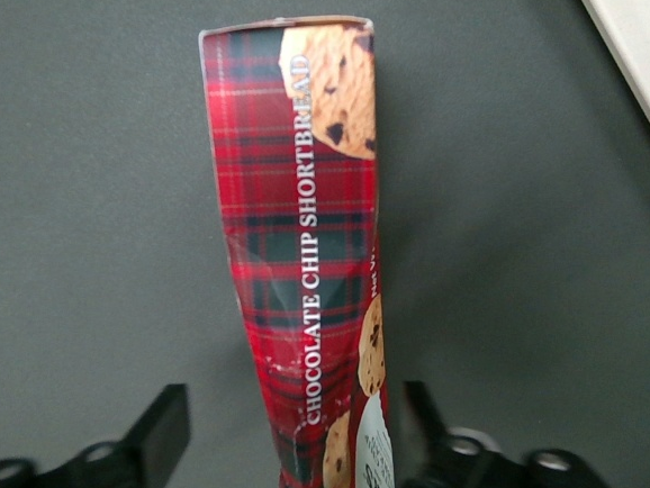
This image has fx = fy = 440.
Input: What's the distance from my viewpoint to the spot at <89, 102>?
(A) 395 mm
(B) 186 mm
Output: (B) 186 mm
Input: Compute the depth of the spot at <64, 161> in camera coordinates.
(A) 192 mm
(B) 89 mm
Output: (A) 192 mm
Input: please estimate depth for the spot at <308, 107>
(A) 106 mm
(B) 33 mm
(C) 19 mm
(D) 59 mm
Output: (A) 106 mm
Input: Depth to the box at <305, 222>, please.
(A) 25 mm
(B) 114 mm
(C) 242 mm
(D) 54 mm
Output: (B) 114 mm
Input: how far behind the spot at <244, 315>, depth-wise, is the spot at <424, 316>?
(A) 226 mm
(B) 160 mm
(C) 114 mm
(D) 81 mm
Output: (D) 81 mm
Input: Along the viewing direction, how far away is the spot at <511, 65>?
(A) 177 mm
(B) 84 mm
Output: (A) 177 mm
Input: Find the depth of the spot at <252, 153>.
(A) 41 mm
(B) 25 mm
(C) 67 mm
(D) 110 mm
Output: (D) 110 mm
